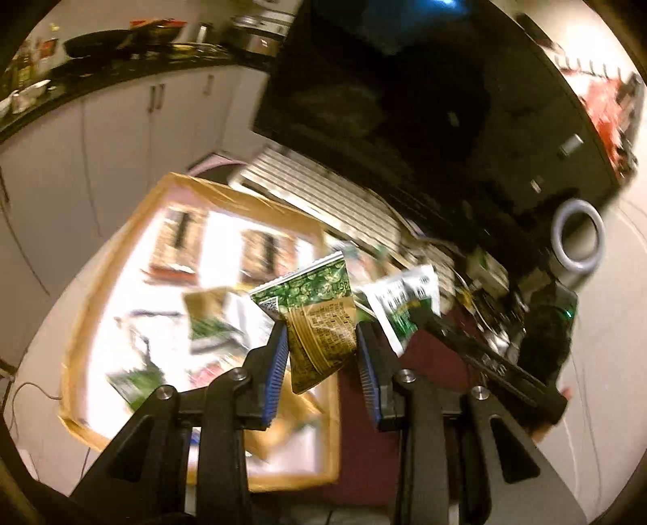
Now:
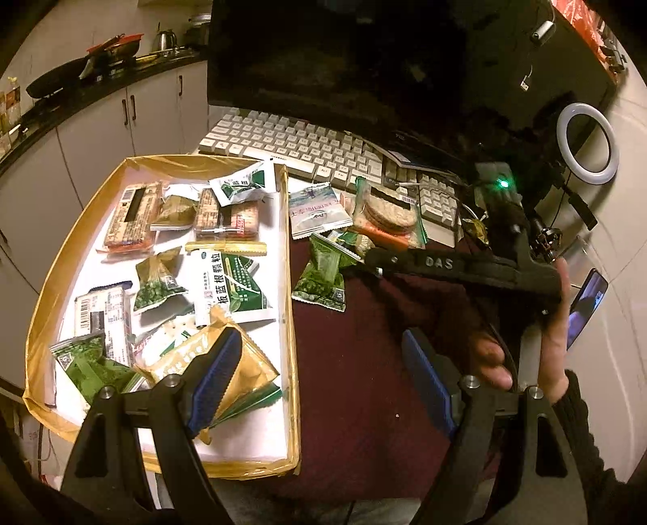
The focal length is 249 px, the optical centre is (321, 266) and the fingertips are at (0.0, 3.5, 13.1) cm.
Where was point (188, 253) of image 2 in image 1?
[237, 294]
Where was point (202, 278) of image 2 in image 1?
[255, 323]
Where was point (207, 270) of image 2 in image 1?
[258, 316]
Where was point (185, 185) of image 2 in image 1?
[228, 218]
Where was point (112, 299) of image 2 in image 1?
[163, 328]
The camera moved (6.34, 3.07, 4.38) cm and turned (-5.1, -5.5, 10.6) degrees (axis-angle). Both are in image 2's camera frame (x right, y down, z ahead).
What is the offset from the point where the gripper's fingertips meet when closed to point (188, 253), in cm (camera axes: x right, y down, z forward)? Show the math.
Same point in image 1: (237, 294)
Lens distortion: too large to triangulate
Depth ≈ 20.9 cm
Right of the camera ≈ -12.4 cm
Down from the camera ≈ -1.3 cm
Offset = (right, down, depth) − fingertips = (-12.4, -1.3, 20.9) − (0.0, 3.5, 13.1) = (-12.4, -4.8, 7.8) cm
Between the fingers? no
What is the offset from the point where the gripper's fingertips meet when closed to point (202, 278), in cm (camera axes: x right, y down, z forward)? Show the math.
Same point in image 1: (255, 323)
Lens distortion: too large to triangulate
Depth ≈ 18.3 cm
Right of the camera ≈ -9.5 cm
Down from the camera ≈ 0.9 cm
Offset = (right, down, depth) − fingertips = (-9.5, 0.9, 18.3) − (0.0, 3.5, 13.1) = (-9.5, -2.6, 5.2) cm
Between the fingers? no
